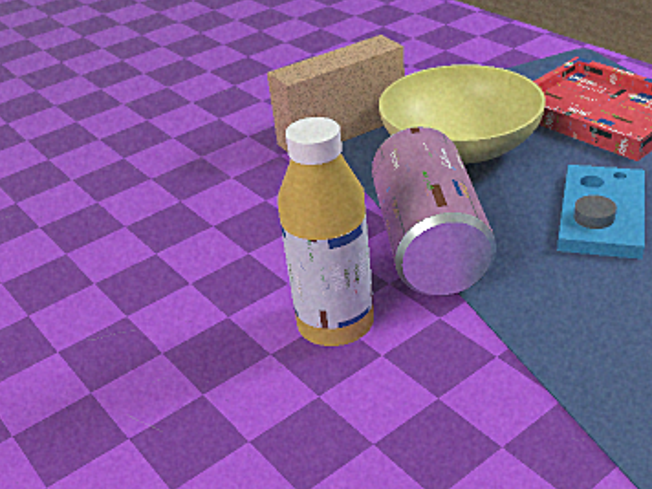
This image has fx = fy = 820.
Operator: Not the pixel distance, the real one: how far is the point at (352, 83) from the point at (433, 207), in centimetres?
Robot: 22.4
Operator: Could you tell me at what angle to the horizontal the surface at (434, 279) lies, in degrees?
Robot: 90
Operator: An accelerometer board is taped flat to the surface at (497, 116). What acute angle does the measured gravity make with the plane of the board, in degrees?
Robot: 55
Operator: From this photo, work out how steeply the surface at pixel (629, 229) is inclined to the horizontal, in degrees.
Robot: 0
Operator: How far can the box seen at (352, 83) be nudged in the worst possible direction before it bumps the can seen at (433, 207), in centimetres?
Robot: 10.2
